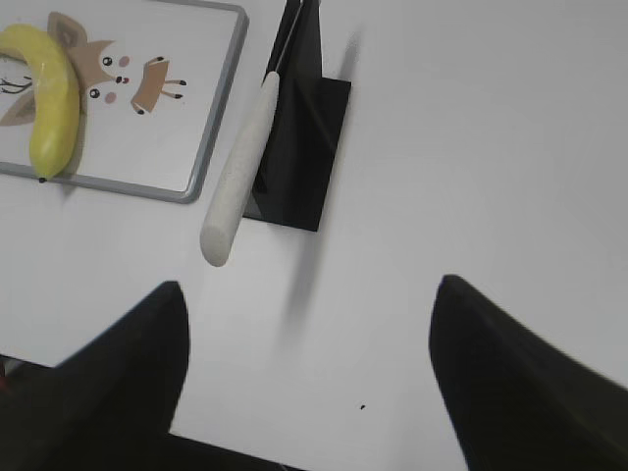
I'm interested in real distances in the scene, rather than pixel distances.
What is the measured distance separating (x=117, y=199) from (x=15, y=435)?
40.8 centimetres

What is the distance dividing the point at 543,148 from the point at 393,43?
0.17 m

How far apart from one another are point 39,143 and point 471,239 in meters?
0.38

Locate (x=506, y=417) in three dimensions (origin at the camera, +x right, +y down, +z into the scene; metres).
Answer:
(0.032, 0.033, 0.081)

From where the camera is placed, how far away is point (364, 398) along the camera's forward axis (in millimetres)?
379

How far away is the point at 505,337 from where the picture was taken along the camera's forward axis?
0.290ft

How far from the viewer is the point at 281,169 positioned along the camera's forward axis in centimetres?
35.8

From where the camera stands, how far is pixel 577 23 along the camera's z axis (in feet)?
1.56

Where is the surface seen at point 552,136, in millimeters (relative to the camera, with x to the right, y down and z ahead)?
(214, -73, 439)

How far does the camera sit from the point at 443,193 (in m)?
0.43

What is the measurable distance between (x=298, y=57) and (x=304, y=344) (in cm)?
22.4

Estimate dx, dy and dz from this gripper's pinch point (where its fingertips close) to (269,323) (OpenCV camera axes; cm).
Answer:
(-3.8, 6.2, 28.0)

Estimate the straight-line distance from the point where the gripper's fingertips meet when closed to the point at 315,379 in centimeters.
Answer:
28.4

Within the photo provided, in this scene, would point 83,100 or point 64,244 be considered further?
point 83,100

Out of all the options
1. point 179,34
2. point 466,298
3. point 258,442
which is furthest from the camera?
point 179,34

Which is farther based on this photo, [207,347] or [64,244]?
[64,244]

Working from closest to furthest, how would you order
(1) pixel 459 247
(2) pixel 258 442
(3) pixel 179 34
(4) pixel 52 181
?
(2) pixel 258 442 → (1) pixel 459 247 → (4) pixel 52 181 → (3) pixel 179 34

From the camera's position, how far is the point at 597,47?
46.6cm

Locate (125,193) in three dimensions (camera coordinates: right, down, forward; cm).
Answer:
(-17.4, -2.2, 44.1)

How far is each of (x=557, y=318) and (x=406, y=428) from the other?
0.15m

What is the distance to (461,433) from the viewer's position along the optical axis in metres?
0.10

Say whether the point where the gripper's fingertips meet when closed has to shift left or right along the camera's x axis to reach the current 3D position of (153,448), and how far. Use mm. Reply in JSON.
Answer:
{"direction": "left", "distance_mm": 32}

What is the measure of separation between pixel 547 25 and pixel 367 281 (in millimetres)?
312

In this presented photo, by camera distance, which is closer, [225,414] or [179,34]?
[225,414]

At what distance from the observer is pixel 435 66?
0.47m

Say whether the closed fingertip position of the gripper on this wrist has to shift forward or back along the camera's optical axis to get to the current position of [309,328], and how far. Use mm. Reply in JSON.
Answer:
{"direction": "forward", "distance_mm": 277}

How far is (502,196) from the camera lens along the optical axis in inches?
16.67
